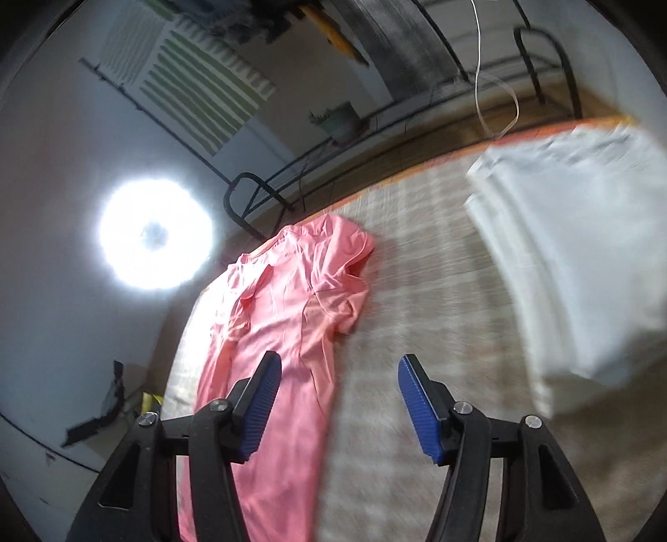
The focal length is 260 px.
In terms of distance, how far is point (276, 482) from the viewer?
8.17 inches

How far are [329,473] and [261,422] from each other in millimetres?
152

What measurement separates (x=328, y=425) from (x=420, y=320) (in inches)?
4.92

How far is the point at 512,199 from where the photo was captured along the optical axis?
144mm

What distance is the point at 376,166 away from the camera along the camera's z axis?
1.024 meters

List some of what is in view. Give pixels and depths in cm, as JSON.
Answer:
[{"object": "blanket", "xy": [417, 292], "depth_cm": 22.2}, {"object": "shirt", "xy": [292, 317], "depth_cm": 32.0}]

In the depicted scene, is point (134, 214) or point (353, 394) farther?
point (134, 214)

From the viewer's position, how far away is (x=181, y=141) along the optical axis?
827mm

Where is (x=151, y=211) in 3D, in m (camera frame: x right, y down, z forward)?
(-0.457, -0.204, 0.504)

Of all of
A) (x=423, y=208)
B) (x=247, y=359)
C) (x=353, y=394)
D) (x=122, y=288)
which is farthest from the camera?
(x=122, y=288)

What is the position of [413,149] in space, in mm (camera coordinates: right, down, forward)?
(335, -601, 928)

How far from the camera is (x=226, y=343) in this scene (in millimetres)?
413

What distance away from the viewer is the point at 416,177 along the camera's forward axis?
29.6cm

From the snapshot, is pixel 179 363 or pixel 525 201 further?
pixel 179 363

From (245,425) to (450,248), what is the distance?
0.216 metres

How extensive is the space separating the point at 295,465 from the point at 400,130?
1320 mm

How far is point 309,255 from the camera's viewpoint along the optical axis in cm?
36.3

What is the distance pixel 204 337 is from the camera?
51.8cm
